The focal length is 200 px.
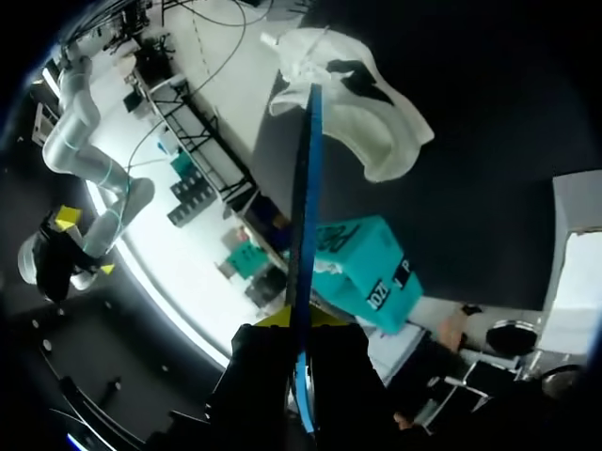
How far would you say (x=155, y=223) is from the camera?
2.541 metres

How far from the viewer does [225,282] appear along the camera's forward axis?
2.935m

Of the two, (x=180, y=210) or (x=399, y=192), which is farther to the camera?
(x=180, y=210)

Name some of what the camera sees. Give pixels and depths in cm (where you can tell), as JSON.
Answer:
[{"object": "shoe", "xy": [362, 113], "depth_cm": 20.7}, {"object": "insole", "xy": [305, 188]}]

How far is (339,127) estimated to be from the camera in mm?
238

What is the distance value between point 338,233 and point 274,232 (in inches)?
96.01

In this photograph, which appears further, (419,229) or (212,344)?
(212,344)

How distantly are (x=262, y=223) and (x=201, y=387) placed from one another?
2.988m

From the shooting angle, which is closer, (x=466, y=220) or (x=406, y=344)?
(x=466, y=220)

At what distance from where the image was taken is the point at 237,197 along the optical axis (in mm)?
2239

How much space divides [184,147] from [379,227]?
290.5 centimetres

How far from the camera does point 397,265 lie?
445 mm

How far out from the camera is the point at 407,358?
2.094 metres

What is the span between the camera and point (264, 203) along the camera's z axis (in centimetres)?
290.2

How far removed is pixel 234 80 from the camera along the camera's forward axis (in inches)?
63.27

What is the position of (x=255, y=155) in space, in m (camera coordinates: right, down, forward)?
(-0.183, -0.296, 0.730)

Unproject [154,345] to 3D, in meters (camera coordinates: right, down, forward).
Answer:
(-2.267, 1.773, 2.045)

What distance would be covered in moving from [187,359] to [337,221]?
10.936 ft
